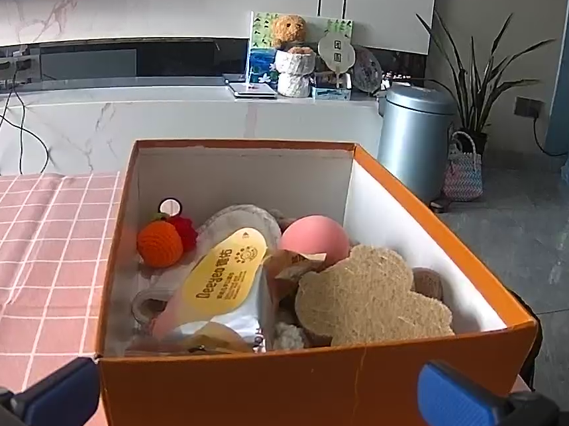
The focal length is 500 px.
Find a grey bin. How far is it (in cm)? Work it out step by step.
Location: (415, 138)
Opposite edges: (379, 138), (448, 148)
Span in the image = √((448 - 379)² + (148 - 138)²) = 70 px
Actual span ≈ 23.5 cm
Depth = focal length × actual span / span in the image = 500 × 23.5 / 70 = 167.9 cm
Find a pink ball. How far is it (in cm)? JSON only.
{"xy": [314, 239], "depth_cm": 34.8}
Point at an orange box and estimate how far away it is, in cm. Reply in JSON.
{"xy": [309, 416], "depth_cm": 21.7}
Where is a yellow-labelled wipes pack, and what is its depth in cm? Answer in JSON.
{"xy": [226, 280], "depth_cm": 28.8}
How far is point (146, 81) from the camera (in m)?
1.741
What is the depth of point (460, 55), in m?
1.901
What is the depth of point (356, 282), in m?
0.305
